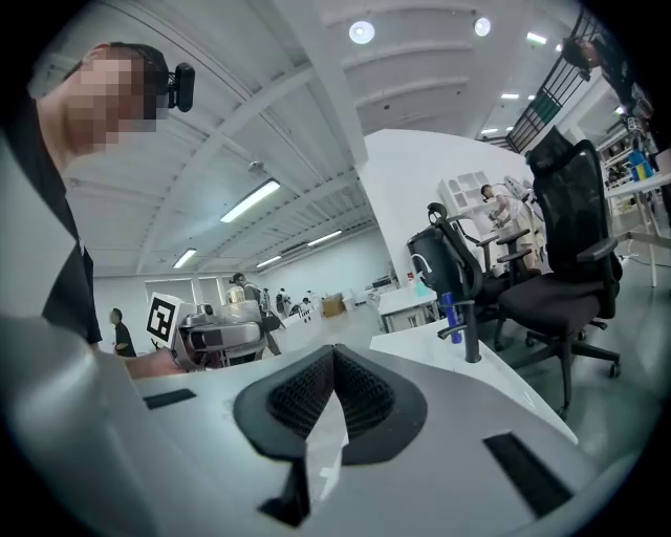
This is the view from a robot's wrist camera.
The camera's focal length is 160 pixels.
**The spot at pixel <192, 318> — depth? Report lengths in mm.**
173 mm

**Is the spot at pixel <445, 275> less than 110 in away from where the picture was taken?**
yep

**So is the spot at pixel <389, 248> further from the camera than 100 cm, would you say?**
yep

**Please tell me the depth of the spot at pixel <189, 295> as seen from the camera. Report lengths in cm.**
379.7 cm

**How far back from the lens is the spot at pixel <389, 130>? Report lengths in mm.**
2836 mm

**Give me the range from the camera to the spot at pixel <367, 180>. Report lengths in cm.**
216.7 cm

